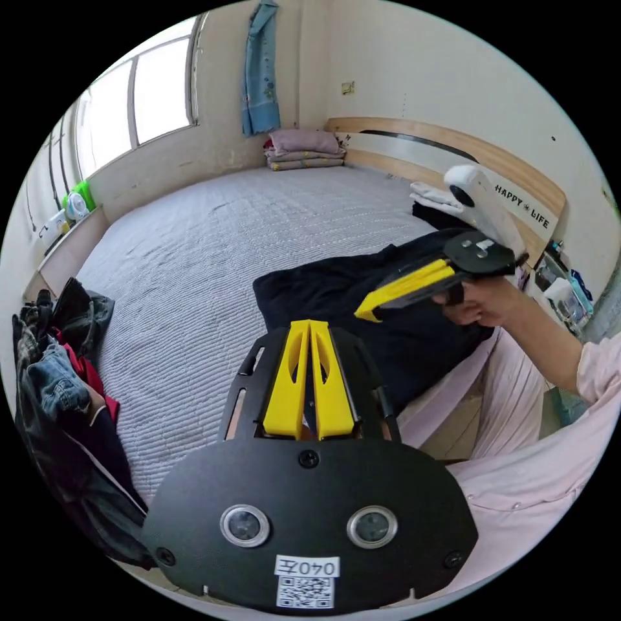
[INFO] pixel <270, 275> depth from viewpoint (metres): 0.33
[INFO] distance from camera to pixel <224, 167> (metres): 1.39
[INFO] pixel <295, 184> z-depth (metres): 0.97
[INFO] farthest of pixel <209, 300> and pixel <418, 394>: pixel <209, 300>
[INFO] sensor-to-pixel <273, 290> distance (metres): 0.32
